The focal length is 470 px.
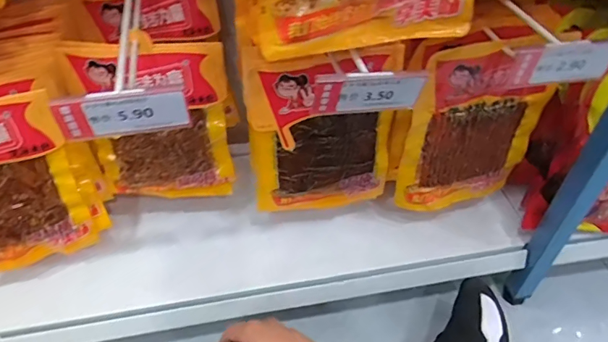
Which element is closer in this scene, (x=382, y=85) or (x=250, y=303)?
(x=382, y=85)

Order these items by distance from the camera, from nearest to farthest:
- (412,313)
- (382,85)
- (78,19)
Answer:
(382,85), (78,19), (412,313)

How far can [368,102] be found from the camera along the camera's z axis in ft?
1.354

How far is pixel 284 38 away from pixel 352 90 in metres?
0.071

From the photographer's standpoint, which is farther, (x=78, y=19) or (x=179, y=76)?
(x=78, y=19)

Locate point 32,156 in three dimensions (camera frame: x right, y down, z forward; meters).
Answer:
(-0.286, -0.015, 0.494)

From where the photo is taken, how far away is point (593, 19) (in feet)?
2.072

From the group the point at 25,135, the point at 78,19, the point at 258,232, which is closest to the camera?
the point at 25,135

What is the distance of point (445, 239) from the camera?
0.701 m

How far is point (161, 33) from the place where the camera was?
636 mm

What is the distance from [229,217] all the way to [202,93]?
0.222m

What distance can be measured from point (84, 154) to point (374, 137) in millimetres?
367

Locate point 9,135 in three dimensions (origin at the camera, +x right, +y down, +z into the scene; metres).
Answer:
(-0.296, -0.035, 0.469)

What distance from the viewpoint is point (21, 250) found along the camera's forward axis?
55.6 centimetres

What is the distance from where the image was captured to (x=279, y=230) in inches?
26.98

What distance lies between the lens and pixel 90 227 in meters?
0.585

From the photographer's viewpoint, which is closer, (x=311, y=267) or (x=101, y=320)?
(x=101, y=320)

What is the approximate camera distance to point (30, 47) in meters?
0.504

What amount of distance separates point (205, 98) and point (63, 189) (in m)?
0.194

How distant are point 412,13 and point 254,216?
15.65 inches

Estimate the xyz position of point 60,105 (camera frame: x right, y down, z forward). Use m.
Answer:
(-0.182, -0.049, 0.350)

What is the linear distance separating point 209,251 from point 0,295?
268 mm

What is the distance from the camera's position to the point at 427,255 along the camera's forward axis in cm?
69.7
